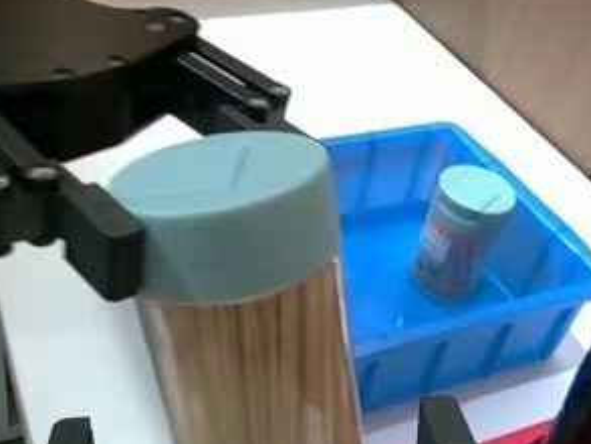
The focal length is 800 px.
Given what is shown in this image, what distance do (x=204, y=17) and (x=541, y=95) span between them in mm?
333

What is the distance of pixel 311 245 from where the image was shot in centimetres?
16.6

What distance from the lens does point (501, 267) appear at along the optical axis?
563mm

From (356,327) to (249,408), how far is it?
351 mm

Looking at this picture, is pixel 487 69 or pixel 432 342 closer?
pixel 432 342

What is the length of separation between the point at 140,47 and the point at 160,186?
0.059 metres

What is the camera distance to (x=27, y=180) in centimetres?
16.3

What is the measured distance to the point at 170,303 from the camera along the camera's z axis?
6.50 inches

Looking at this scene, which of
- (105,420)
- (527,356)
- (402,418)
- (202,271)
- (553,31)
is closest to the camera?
(202,271)

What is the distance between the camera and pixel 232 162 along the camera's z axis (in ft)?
0.572

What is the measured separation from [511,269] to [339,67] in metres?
0.299

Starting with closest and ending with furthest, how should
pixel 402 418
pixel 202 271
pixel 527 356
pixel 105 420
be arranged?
pixel 202 271 → pixel 105 420 → pixel 402 418 → pixel 527 356

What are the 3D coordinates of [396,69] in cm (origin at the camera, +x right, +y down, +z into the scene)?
(9.9, -15.1, 78.5)

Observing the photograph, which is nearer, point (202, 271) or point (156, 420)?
point (202, 271)

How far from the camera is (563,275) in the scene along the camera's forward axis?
0.515 m

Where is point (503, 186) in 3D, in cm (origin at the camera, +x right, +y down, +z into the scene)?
(13.1, -2.3, 51.4)

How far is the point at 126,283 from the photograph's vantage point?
0.161m

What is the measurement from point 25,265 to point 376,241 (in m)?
0.246

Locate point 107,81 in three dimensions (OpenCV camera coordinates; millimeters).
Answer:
(-48, -36, 200)

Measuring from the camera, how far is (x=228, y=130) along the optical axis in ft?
0.680

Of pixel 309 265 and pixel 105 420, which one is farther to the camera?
pixel 105 420

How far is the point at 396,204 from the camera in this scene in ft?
1.987
